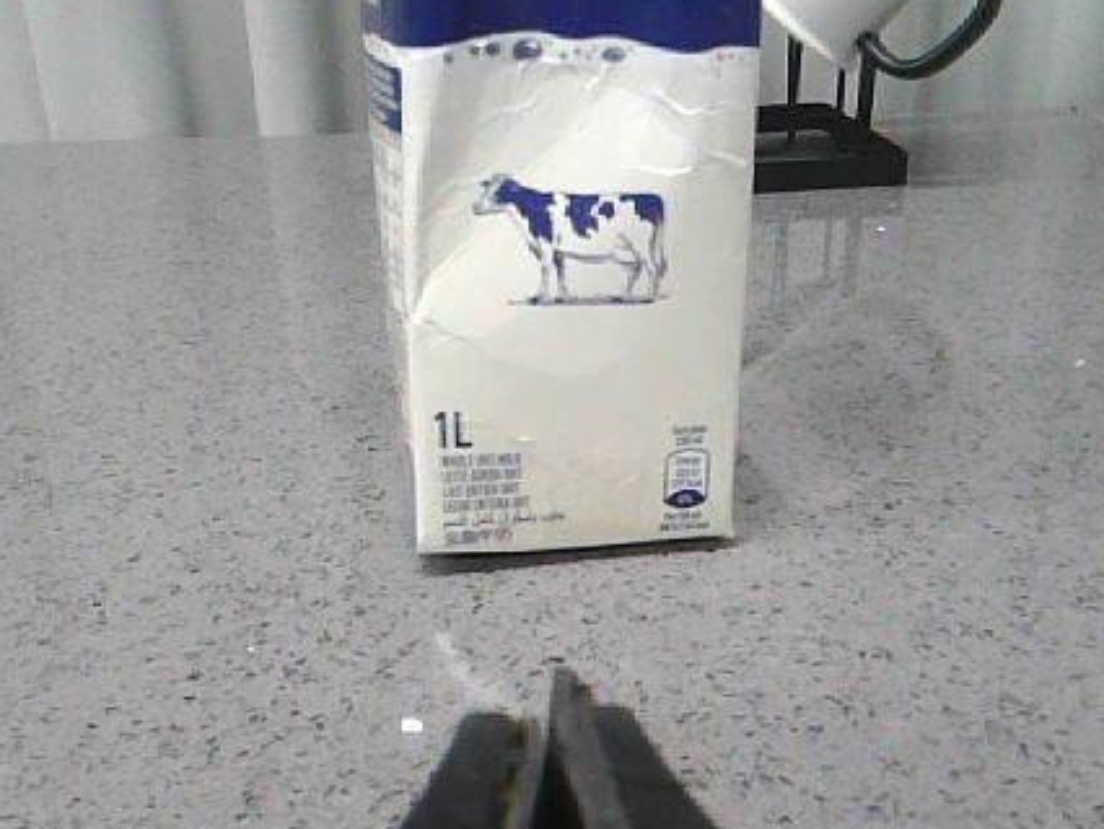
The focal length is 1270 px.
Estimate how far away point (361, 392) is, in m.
0.386
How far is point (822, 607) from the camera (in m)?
0.271
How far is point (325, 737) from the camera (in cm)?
23.7
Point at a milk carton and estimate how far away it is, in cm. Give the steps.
Location: (563, 79)
Edges: (384, 243), (745, 243)
Apparent size = 745 - 384 = 361 px
Actual size ~ 7.3 cm
Depth = focal length * actual size / apparent size = 1270 * 7.3 / 361 = 25.7 cm
